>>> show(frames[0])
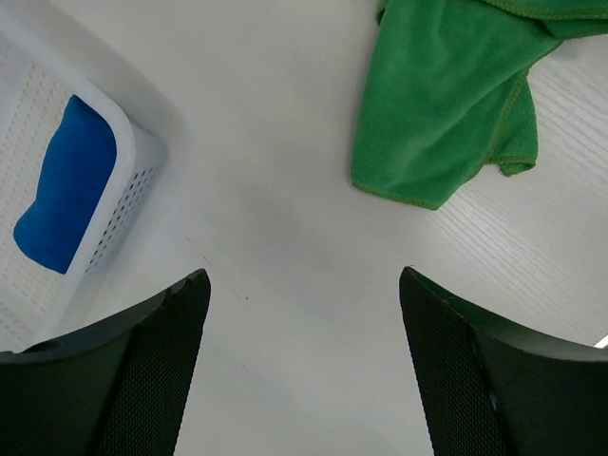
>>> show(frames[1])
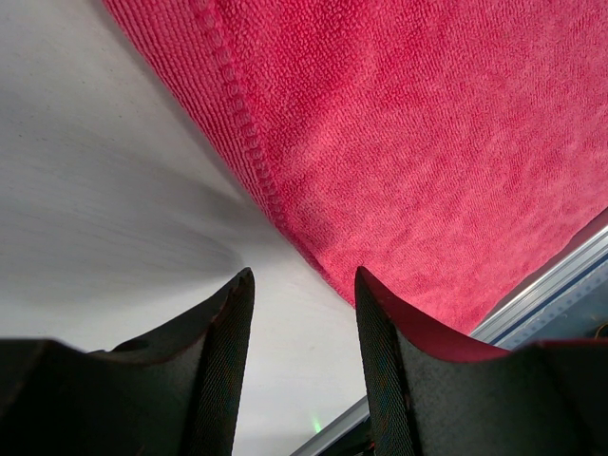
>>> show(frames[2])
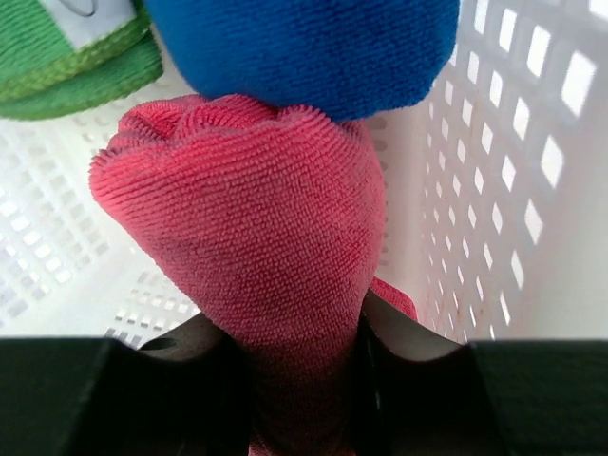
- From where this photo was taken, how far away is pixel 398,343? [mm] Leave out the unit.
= 77
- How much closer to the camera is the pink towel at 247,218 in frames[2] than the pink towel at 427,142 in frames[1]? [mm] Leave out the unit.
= 76
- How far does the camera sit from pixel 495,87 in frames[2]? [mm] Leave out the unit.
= 121
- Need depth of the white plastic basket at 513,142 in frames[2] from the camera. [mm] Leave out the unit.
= 130
